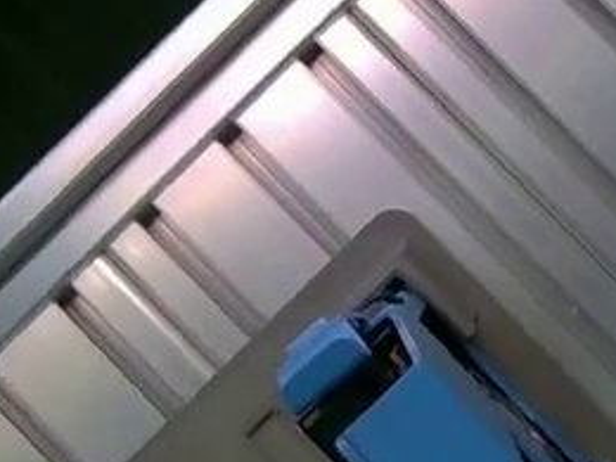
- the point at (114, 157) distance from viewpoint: 0.34 m
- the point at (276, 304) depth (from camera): 0.33 m
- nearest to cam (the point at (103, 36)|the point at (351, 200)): The point at (351, 200)
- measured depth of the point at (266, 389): 0.32 m
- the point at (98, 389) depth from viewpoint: 0.34 m
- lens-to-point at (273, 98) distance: 0.33 m
